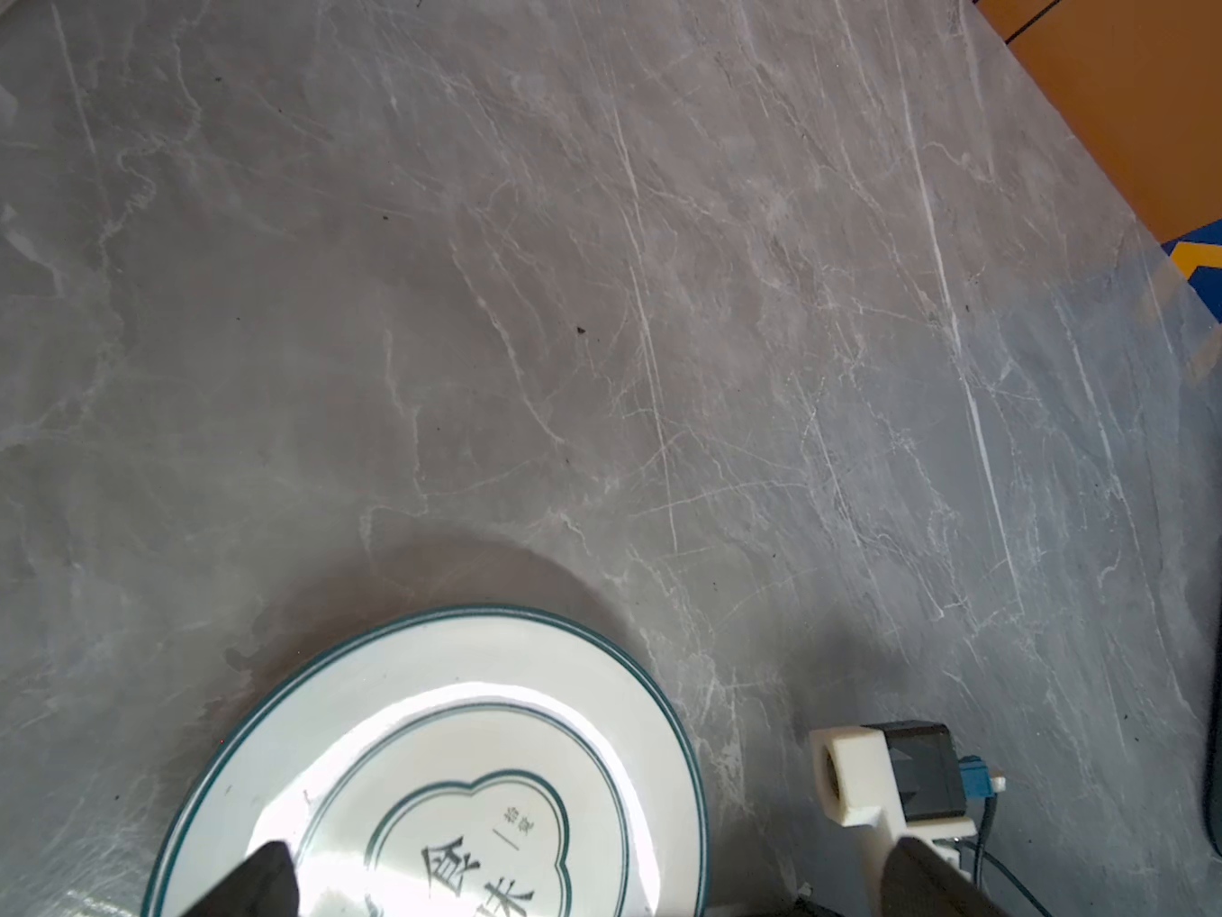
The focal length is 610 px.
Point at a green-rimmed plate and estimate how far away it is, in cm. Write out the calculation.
Pixel: (467, 771)
Edge pixels: (165, 844), (705, 844)
Size in the image = 705 - 165 = 540 px
Actual size ≈ 18.0 cm
Depth = focal length × actual size / size in the image = 610 × 18.0 / 540 = 20.3 cm
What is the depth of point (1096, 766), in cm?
37.1
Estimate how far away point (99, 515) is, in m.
0.18
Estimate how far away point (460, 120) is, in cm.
24.3
